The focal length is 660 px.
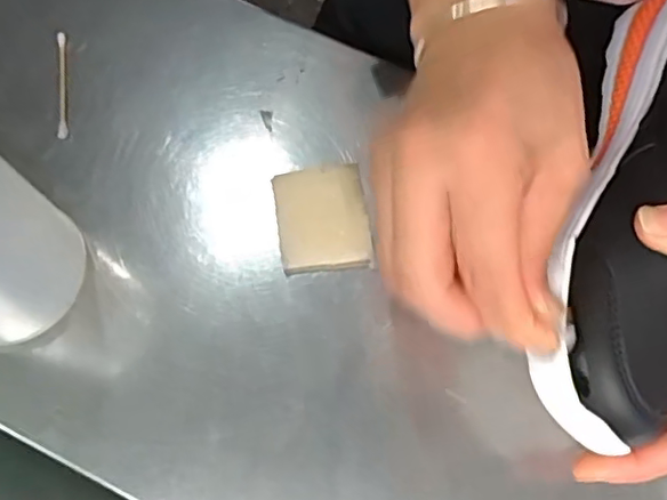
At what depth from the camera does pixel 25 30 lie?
0.383 meters

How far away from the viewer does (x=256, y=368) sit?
0.323 m

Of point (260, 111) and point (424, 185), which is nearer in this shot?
point (424, 185)

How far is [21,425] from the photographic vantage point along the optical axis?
314 mm

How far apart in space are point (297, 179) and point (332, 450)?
13.9 centimetres

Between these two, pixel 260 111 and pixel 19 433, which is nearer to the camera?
pixel 19 433

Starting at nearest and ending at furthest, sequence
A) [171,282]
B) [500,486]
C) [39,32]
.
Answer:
[500,486] < [171,282] < [39,32]

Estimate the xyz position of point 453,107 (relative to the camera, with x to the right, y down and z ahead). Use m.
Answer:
(0.040, -0.047, 0.216)

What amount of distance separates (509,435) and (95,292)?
218 mm

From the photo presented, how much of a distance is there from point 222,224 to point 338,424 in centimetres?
12.3

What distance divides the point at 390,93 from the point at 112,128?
0.157 meters

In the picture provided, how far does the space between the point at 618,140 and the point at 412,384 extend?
147 millimetres

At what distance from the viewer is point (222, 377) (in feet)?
1.061

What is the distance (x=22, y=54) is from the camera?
0.379 m

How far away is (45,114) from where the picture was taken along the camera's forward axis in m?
0.366

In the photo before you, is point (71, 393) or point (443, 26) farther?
point (71, 393)

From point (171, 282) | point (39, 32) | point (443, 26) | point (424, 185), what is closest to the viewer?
point (424, 185)

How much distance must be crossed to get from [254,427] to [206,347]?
0.047m

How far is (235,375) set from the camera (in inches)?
12.72

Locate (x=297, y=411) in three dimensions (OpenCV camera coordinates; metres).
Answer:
(-0.017, 0.077, 0.313)

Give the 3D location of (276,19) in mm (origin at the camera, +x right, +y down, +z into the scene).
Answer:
(-33, -133, 379)

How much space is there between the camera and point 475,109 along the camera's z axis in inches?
8.40

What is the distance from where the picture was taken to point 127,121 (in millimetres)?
363
